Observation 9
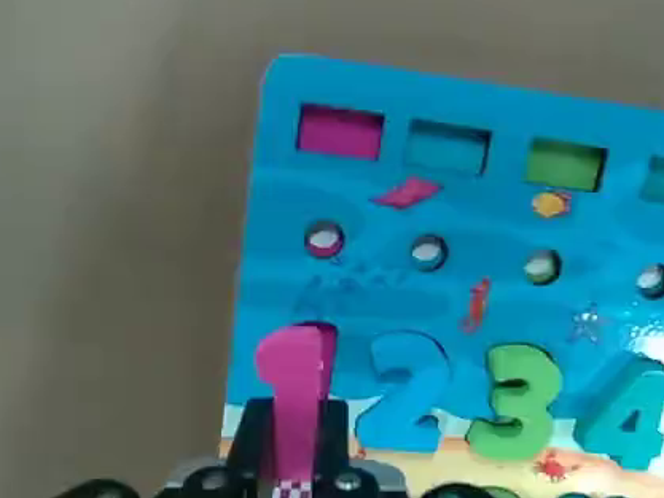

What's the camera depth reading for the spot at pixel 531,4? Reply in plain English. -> Depth: 0.177 meters.
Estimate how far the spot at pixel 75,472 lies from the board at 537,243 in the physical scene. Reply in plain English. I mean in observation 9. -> About 0.165 meters, straight-line.
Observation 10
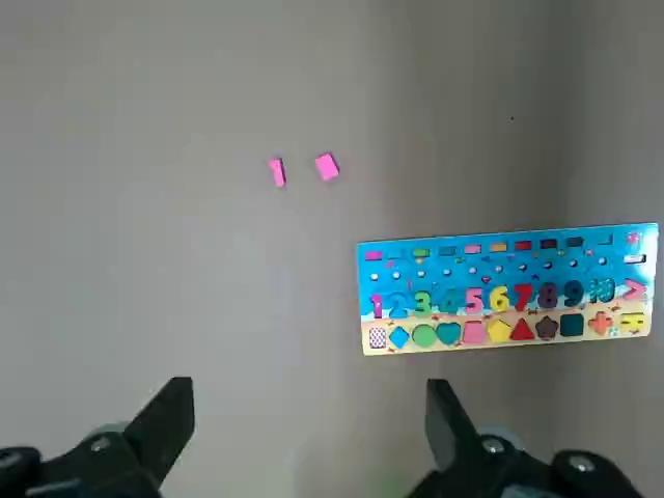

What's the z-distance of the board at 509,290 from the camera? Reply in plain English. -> 0.606 meters, roughly.
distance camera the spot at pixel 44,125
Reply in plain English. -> Around 0.570 meters.
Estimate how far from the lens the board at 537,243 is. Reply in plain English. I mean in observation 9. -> Looks like 0.190 meters.
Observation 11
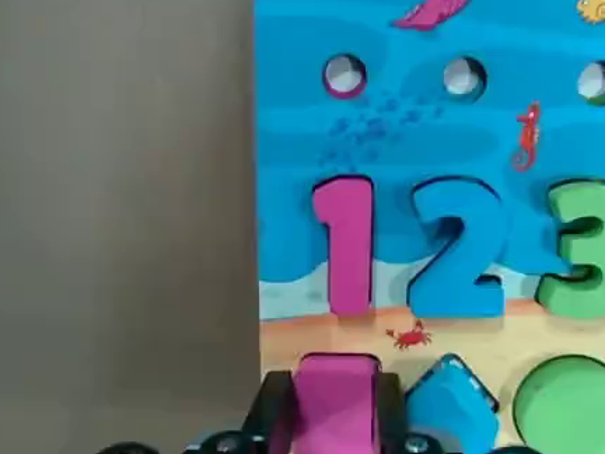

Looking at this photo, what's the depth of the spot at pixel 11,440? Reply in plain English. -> Approximately 0.179 meters.
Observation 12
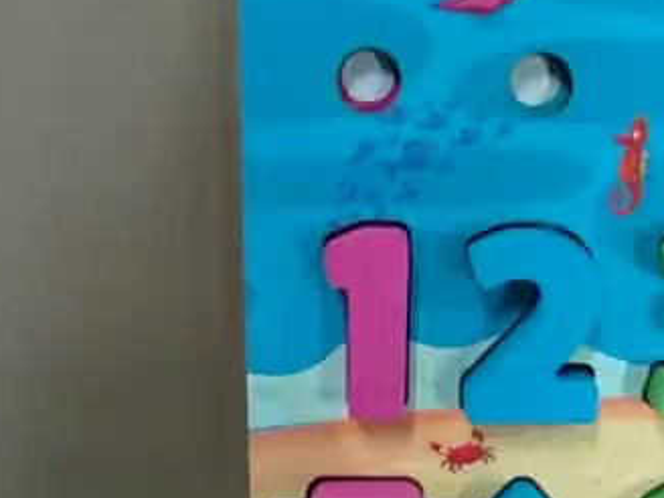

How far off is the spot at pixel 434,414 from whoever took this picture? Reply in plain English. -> I'd estimate 0.156 meters.
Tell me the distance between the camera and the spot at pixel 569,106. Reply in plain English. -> Roughly 0.146 meters.
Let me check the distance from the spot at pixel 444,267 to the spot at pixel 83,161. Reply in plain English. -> Roughly 0.073 meters.
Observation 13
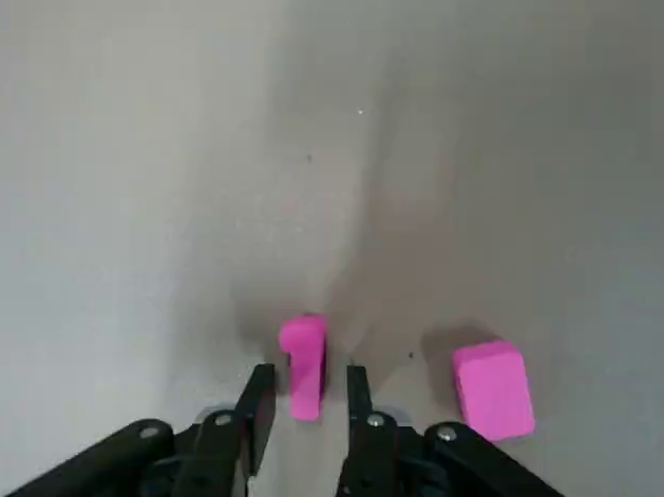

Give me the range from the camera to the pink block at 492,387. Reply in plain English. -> I'd say 0.145 meters.
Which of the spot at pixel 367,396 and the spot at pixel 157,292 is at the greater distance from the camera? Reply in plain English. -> I'd go with the spot at pixel 157,292.
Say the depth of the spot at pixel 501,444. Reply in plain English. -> It's about 0.160 meters away.
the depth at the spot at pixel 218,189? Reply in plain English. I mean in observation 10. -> I'd estimate 0.586 meters.
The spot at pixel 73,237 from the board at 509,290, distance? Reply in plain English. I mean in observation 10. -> I get 0.663 meters.
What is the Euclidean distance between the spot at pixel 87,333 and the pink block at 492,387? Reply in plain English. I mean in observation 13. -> It comes to 0.158 meters.
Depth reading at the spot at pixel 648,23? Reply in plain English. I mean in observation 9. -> Roughly 0.181 meters from the viewpoint.
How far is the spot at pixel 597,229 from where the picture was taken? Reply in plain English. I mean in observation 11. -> Depth: 0.140 meters.
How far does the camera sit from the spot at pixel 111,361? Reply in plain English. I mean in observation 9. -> Approximately 0.194 meters.
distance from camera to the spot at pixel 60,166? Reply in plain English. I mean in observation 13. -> Looks like 0.155 meters.
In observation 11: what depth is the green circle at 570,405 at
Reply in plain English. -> I'd say 0.149 meters.
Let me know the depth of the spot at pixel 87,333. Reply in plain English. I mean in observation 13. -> I'd estimate 0.164 meters.
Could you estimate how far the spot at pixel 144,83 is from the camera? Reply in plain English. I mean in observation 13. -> About 0.149 meters from the camera.
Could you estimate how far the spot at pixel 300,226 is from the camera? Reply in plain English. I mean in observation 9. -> Maybe 0.183 meters.
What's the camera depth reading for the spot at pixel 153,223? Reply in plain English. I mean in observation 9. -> It's roughly 0.185 meters from the lens.
